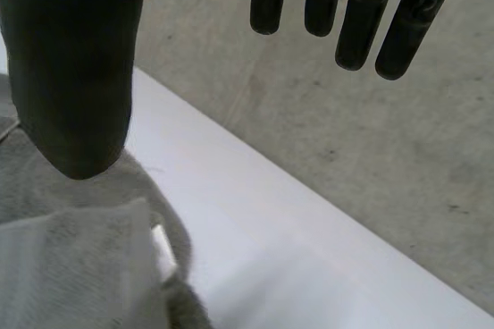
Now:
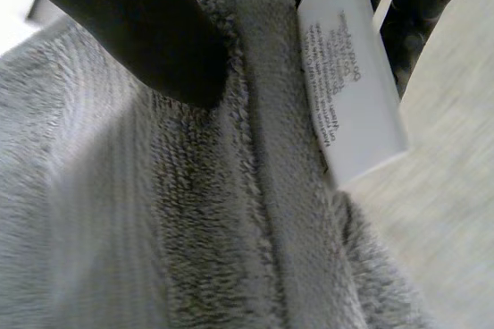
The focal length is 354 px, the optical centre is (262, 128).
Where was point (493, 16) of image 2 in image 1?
out of view
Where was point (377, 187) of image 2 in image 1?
[439, 125]
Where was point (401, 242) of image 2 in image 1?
[473, 182]
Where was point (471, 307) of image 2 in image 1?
out of view
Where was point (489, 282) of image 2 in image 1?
out of view
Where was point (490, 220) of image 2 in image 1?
out of view
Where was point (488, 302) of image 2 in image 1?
out of view
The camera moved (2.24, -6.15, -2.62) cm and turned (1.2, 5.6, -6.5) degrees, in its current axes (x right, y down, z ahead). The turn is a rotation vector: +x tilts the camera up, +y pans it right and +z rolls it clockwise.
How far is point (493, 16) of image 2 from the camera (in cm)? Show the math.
In image 1: out of view, so can't triangulate
Depth ≈ 50.9 cm
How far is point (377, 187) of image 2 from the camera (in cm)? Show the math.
In image 1: (439, 125)
Lens distortion: small
Corrected for the turn = (439, 125) rotated by (-1.2, -5.6, 6.5) degrees = (397, 150)
Parallax in y = 150 - 187 = -37 px
Pixels from centre = 150 - 128 = 22 px
Depth = (focal length × move down - pixels from centre × move ahead) / parallax = (354 × (-6.15) - 22 × (-2.62)) / (-37) = (-2177.1 - (-57.64)) / (-37) = -2119.46 / (-37) = 57.3 cm
